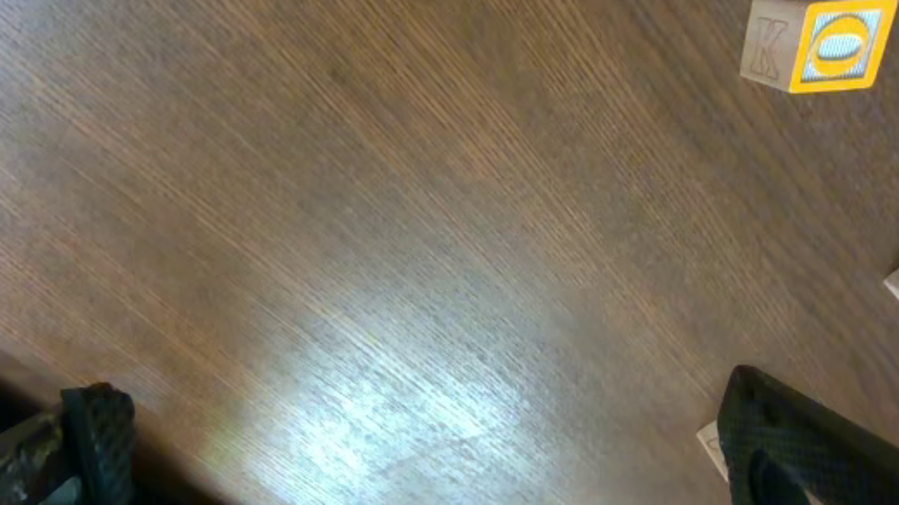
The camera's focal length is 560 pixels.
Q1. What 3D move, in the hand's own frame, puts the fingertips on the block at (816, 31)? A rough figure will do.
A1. right by 14cm, up by 4cm, forward by 12cm

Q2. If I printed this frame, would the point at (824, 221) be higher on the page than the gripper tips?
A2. yes

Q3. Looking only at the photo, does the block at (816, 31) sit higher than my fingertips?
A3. yes

